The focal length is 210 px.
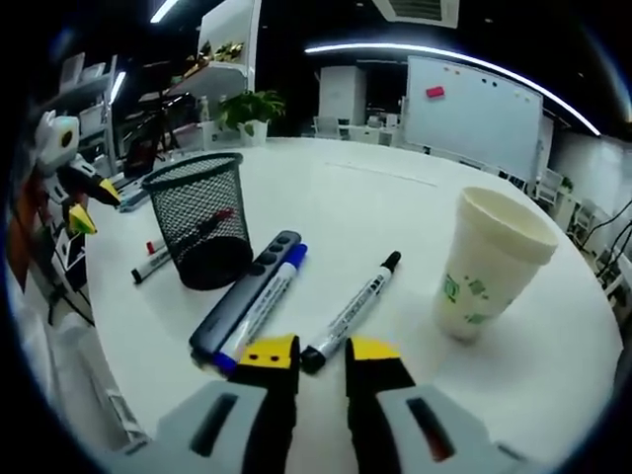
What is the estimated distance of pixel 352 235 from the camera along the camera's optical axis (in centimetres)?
23.7

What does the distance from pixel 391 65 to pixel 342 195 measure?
20.027 ft

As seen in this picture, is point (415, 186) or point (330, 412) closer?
point (330, 412)

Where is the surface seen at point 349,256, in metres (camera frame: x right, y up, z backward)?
(0.023, -0.018, -0.204)

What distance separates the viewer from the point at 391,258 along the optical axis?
0.18 m

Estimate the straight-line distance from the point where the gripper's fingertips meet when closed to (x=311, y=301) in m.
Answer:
0.04

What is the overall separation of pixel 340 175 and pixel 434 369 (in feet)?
1.38

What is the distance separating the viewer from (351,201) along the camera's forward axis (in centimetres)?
32.0

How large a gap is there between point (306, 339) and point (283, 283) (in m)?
0.05

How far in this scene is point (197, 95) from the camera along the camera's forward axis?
3.873 ft

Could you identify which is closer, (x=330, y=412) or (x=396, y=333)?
(x=330, y=412)

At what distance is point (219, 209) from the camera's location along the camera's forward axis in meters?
0.14

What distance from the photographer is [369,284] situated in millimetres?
154

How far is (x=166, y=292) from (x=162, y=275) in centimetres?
3.1

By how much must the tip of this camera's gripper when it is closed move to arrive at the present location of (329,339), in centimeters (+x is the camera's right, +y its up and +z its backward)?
(-0.9, -0.7, 1.1)

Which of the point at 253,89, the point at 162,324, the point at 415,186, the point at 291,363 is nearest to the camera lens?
the point at 291,363

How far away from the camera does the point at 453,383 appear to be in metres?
0.09

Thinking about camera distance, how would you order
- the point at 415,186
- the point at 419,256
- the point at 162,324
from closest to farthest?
the point at 162,324 → the point at 419,256 → the point at 415,186

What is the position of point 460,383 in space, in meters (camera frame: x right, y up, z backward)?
(0.087, -0.094, -0.088)

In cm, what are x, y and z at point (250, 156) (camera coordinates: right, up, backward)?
(-27.1, 29.3, -67.8)

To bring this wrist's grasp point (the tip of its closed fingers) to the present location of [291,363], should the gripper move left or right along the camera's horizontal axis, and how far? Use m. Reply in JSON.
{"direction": "left", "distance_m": 0.026}

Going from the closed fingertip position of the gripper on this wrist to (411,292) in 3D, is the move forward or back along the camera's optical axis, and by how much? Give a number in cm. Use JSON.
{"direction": "forward", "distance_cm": 3.4}

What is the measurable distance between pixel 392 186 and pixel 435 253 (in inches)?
9.12

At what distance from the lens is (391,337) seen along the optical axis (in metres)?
0.13

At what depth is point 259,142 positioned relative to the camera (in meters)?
0.94

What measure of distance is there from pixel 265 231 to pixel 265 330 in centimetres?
13.5

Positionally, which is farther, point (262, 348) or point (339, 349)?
point (339, 349)
